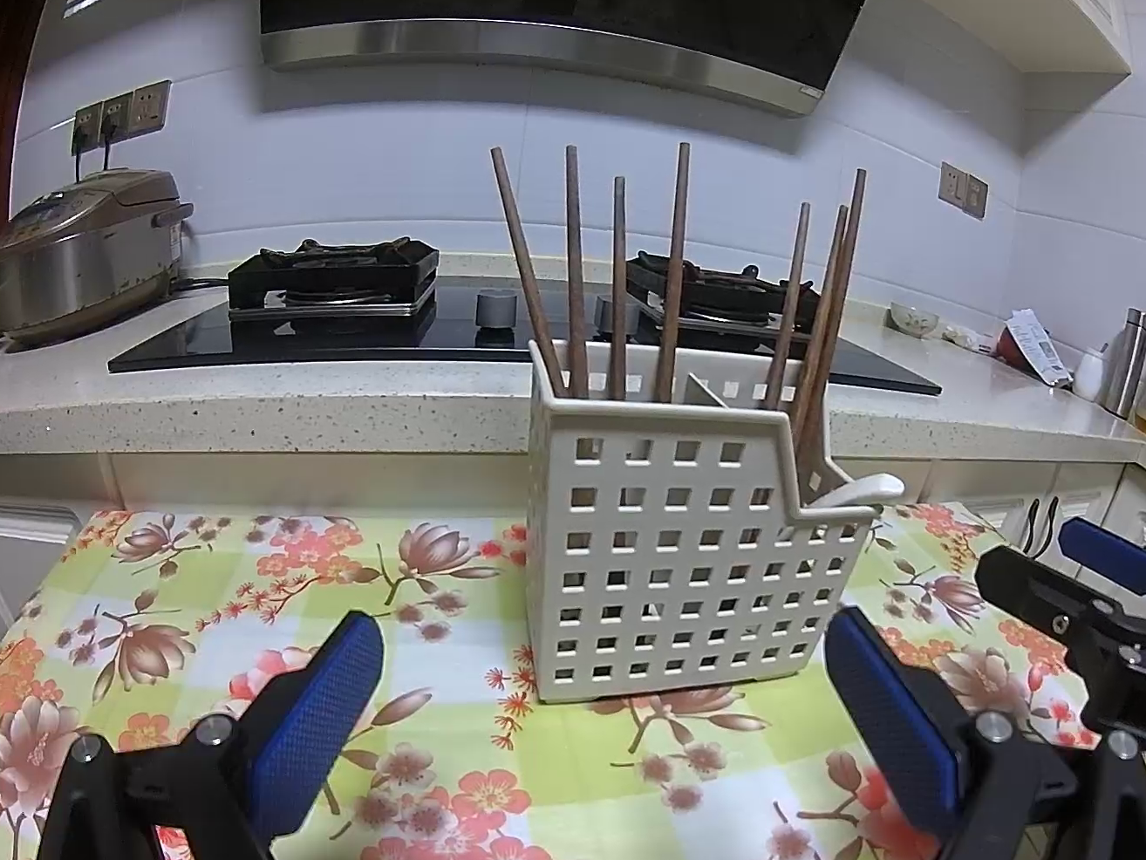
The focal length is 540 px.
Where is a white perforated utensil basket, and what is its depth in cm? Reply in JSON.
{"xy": [681, 562], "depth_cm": 20.3}
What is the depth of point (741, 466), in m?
0.187
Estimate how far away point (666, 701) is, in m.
0.241
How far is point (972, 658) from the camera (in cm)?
27.2
